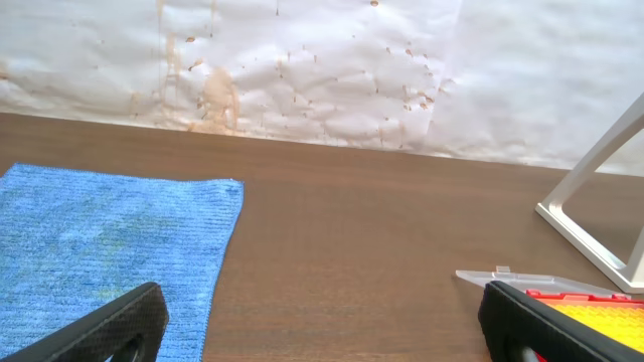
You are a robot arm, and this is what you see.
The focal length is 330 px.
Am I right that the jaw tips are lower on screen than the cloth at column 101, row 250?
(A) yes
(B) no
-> A
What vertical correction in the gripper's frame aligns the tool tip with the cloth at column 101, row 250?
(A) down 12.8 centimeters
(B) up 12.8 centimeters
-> A
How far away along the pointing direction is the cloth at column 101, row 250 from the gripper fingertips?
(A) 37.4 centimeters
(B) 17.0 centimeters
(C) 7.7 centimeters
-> B
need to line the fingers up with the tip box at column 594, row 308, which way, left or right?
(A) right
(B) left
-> A
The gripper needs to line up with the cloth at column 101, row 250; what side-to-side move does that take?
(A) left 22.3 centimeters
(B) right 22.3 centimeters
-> A
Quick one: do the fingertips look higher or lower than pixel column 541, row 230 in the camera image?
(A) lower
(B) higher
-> A
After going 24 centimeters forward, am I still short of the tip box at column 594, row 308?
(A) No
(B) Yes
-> A
